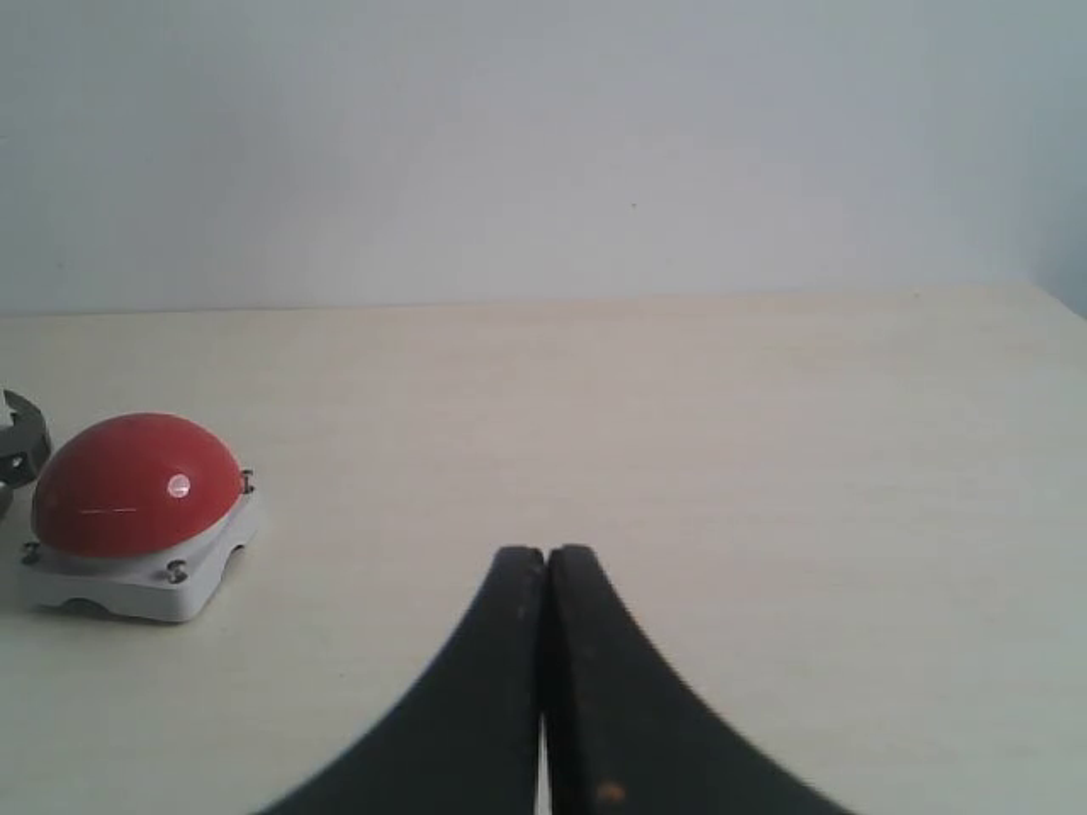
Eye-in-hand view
1. gripper aperture needed for the red button? Measure in centimeters. Roughly is fine. Reply in plain English.
It measures about 10 centimeters.
